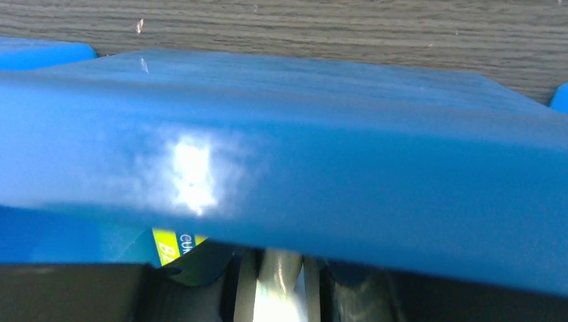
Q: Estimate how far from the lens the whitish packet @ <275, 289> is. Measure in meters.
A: Approximately 0.121 m
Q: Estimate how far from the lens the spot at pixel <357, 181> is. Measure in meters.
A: Approximately 0.042 m
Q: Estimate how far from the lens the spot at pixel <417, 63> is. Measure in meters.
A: Approximately 0.122 m
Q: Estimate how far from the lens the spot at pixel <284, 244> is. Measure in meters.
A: Approximately 0.046 m
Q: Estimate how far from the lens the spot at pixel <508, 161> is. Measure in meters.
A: Approximately 0.040 m
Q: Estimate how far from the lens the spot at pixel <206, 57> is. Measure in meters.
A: Approximately 0.120 m
